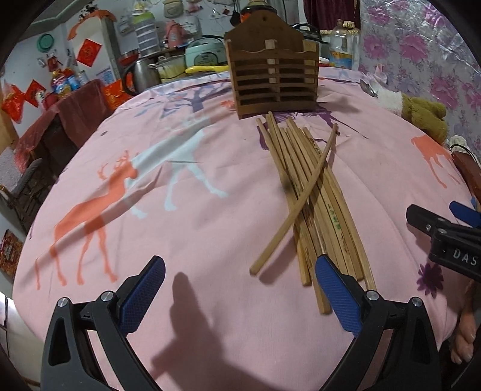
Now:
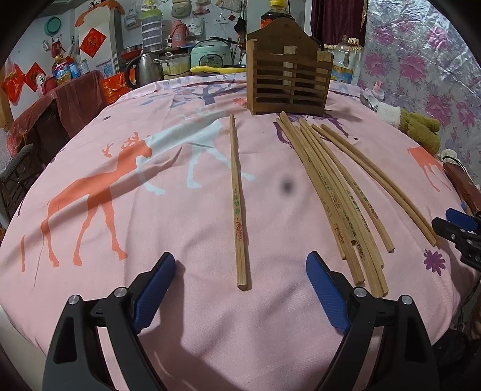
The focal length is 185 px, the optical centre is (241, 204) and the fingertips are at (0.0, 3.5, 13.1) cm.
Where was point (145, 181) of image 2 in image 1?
[131, 205]
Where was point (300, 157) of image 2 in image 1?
[277, 166]
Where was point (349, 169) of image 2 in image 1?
[336, 172]
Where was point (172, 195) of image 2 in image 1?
[152, 218]
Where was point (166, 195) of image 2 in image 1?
[147, 218]
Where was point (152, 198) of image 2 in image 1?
[136, 222]
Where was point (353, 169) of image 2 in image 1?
[341, 172]
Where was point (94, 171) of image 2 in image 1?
[90, 195]
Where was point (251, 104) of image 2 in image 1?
[236, 107]
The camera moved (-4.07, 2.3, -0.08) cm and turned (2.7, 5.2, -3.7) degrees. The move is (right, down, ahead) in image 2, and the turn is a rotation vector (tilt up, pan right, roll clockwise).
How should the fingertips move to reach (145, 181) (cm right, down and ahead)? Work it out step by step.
Same point in image 1: (131, 205)
Lens distortion: too large to triangulate
Depth ≈ 17.0 cm
Right of the camera ≈ -9.8 cm
Down from the camera ≈ -2.4 cm
From the fingertips = (right, down, depth) − fingertips = (-9.8, -2.4, 17.0) − (0.0, 3.5, 13.1) = (-9.8, -5.9, 3.9) cm
Would the fingertips close on that exact spot? no
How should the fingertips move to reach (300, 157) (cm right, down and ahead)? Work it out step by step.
Same point in image 1: (277, 166)
Lens distortion: too large to triangulate
Depth ≈ 19.7 cm
Right of the camera ≈ 6.7 cm
Down from the camera ≈ -5.4 cm
From the fingertips = (right, down, depth) − fingertips = (6.7, -5.4, 19.7) − (0.0, 3.5, 13.1) = (6.7, -8.9, 6.6) cm
Would the fingertips close on that exact spot? no
